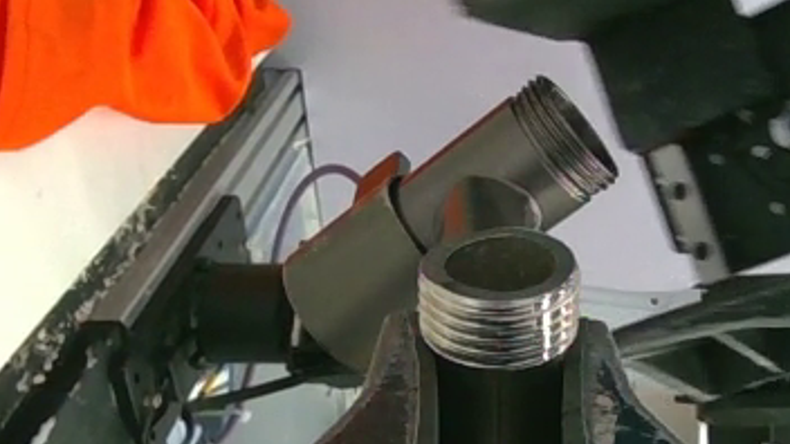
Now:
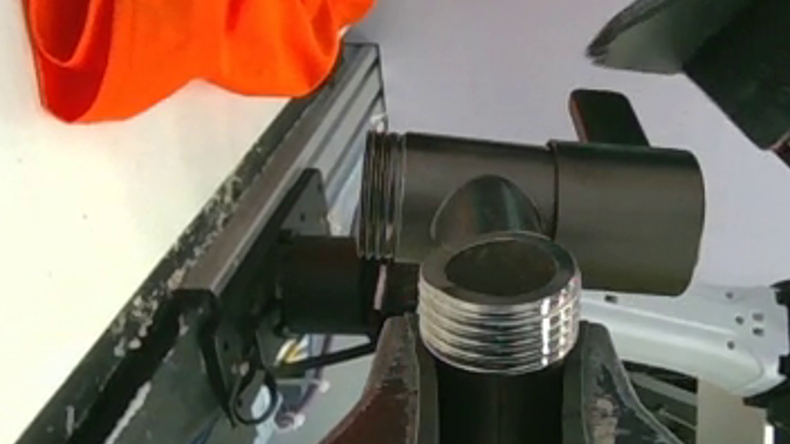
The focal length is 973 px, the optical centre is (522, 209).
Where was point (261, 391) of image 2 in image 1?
[176, 424]
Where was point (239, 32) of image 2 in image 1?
[144, 58]
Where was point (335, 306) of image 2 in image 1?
[255, 334]
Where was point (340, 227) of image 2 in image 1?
[261, 255]
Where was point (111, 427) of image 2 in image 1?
out of view
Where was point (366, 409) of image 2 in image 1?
on the gripper
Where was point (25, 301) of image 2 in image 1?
out of view
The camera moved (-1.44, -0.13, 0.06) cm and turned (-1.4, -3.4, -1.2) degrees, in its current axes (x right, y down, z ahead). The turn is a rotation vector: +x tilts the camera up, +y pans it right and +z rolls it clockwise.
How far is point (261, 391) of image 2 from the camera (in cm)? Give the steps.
Match in image 1: (176, 424)
Lens distortion: small
Without the rotation = (176, 424) rotated by (1.4, 3.4, 1.2) degrees = (237, 389)
Parallax in x = 237 - 261 = -24 px
Pixels from centre = 237 - 522 = -285 px
Depth = (focal length × move right - pixels from centre × move ahead) / parallax = (973 × (-1.44) - (-285) × 0.06) / (-24) = (-1401.12 - (-17.1)) / (-24) = -1384.02 / (-24) = 57.7 cm
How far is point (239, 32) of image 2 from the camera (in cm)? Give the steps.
Match in image 1: (144, 58)
Lens distortion: small
Without the rotation = (144, 58) rotated by (1.4, 3.4, 1.2) degrees = (211, 30)
Parallax in x = 211 - 239 = -28 px
Pixels from centre = 211 - 522 = -311 px
Depth = (focal length × move right - pixels from centre × move ahead) / parallax = (973 × (-1.44) - (-311) × 0.06) / (-28) = (-1401.12 - (-18.66)) / (-28) = -1382.46 / (-28) = 49.4 cm
